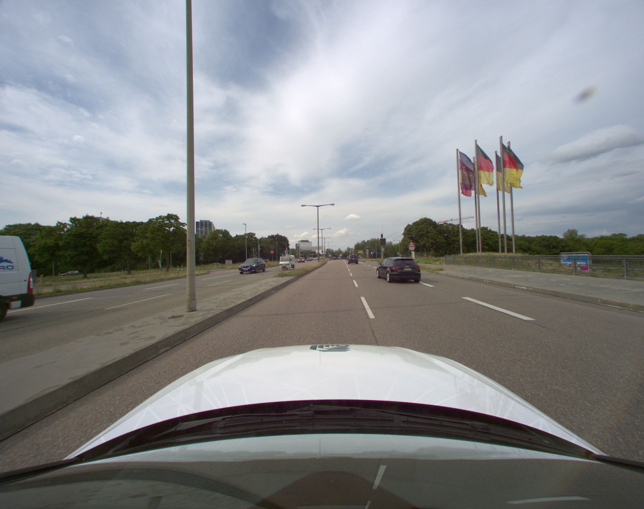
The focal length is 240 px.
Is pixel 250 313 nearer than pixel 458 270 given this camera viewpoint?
Yes

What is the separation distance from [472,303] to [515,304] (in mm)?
1278

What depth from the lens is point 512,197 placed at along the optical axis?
131 feet

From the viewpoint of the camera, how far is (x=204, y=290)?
1161 centimetres

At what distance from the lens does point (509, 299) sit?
8044 millimetres

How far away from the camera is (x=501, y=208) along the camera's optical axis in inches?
1708

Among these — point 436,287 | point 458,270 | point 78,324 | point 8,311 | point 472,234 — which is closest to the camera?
point 78,324

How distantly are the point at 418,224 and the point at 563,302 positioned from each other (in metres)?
65.5

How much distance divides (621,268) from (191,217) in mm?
16980

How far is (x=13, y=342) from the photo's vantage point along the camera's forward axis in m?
4.83

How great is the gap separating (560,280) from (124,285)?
84.5 feet

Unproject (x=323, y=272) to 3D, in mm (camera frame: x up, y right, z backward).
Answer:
(-1748, -247, -21659)

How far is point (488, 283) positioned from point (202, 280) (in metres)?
20.1

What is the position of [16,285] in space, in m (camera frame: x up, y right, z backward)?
(-0.93, -9.02, -7.02)

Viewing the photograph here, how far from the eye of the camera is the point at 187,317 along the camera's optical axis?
17.3 feet

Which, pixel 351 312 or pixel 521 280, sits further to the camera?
pixel 521 280

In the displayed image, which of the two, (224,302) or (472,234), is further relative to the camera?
(472,234)

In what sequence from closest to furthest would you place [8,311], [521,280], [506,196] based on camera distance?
[8,311] < [521,280] < [506,196]

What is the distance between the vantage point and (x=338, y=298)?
27.8ft

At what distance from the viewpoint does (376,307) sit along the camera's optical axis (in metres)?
6.96

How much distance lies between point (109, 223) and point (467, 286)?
224 feet

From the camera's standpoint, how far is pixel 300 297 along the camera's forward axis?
8875mm

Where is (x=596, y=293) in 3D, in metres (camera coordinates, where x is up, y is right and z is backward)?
(-1.30, 8.87, -7.93)
